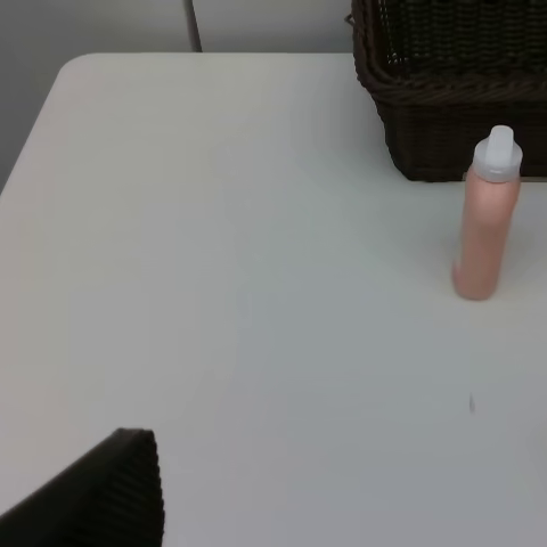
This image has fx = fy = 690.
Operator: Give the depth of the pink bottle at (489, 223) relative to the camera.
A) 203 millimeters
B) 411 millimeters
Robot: B) 411 millimeters
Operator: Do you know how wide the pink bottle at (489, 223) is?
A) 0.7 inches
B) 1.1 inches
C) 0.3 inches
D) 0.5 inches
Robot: B) 1.1 inches
